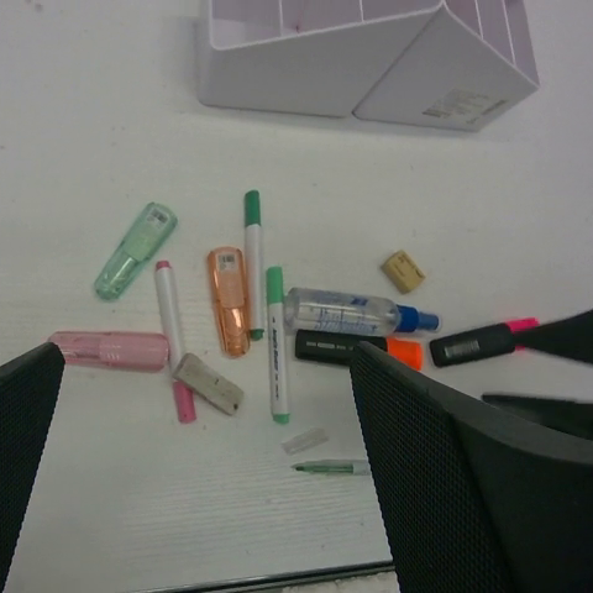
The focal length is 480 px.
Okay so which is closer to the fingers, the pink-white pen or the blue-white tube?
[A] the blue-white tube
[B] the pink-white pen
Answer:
B
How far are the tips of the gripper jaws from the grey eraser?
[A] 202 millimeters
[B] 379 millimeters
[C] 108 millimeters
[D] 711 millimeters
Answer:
A
